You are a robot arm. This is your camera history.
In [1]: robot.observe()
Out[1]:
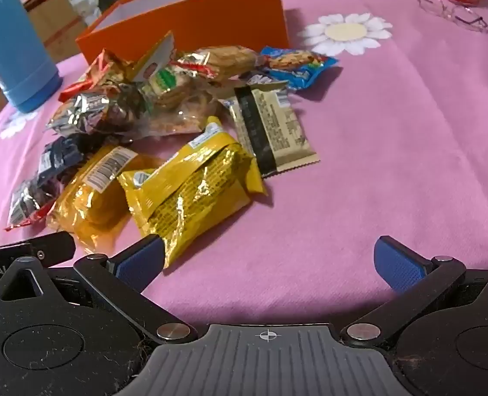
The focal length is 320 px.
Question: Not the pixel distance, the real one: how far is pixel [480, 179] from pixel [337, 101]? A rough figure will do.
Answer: 16 centimeters

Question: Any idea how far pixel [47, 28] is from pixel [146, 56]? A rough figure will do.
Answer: 154 centimeters

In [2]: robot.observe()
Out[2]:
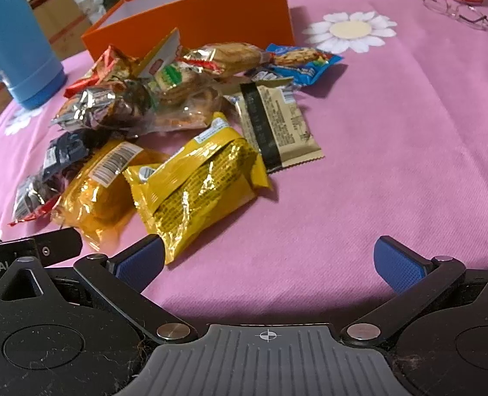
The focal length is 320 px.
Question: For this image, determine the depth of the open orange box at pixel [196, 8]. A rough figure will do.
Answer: 35 centimeters

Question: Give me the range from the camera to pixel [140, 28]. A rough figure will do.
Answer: 37 centimeters

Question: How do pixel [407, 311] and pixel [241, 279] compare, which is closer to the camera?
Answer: pixel [407, 311]

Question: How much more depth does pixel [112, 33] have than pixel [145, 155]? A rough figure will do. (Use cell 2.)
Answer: 8 centimeters

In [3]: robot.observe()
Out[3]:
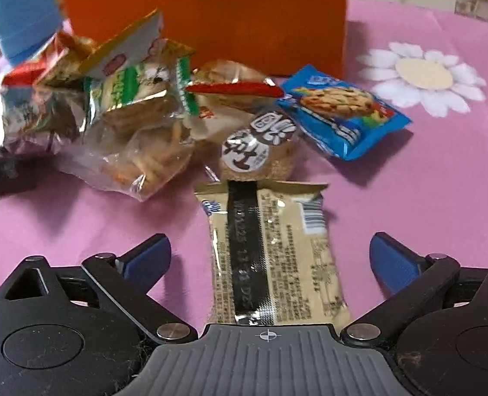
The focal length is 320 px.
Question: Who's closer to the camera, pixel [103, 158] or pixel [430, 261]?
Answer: pixel [430, 261]

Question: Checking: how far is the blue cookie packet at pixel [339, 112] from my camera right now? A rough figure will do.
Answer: 19 centimeters

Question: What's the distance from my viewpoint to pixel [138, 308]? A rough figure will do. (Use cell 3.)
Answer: 7 centimeters

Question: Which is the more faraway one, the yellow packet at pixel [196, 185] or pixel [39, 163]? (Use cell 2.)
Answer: pixel [39, 163]

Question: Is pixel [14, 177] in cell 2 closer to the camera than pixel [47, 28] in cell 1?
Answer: yes

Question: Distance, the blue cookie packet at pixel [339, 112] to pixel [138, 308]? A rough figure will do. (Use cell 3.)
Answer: 17 centimeters

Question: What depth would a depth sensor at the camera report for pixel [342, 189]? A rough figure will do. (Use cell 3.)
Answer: 19 centimeters

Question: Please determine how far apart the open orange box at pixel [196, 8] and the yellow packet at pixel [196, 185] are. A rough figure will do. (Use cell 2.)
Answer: 25 centimeters

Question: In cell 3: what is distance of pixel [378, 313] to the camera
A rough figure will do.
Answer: 6 centimeters

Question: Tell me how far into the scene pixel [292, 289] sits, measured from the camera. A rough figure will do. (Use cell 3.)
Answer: 14 centimeters

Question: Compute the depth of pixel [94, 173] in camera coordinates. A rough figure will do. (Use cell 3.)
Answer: 18 centimeters

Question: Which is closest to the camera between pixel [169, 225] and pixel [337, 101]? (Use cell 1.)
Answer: pixel [169, 225]

